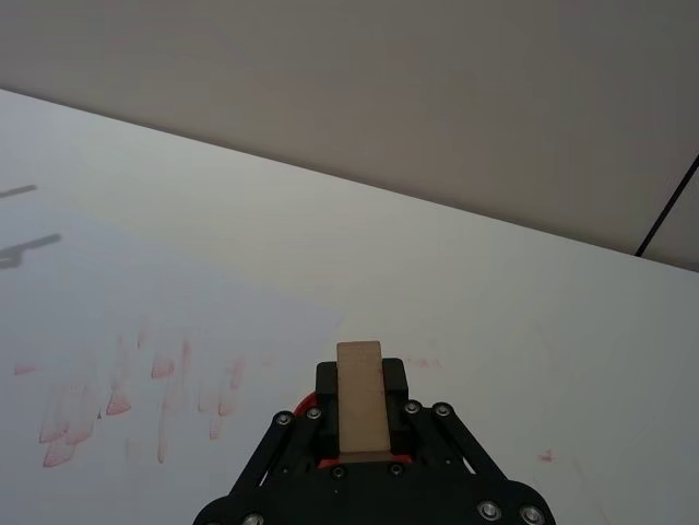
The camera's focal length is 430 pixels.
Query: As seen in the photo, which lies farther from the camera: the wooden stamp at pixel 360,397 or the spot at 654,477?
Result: the spot at 654,477
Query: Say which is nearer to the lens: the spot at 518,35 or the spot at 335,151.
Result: the spot at 518,35
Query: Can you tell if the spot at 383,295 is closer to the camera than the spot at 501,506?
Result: no
